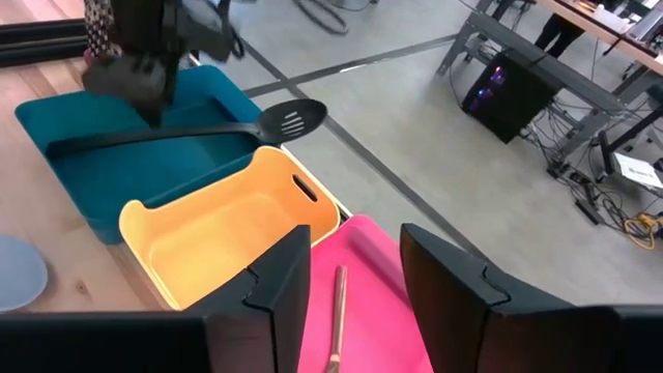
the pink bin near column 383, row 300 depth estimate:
425 millimetres
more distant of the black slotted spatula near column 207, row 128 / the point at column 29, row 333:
the black slotted spatula near column 207, row 128
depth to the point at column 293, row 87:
2140 millimetres
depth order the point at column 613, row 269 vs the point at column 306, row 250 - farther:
the point at column 613, row 269
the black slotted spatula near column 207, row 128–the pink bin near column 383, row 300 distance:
312 millimetres
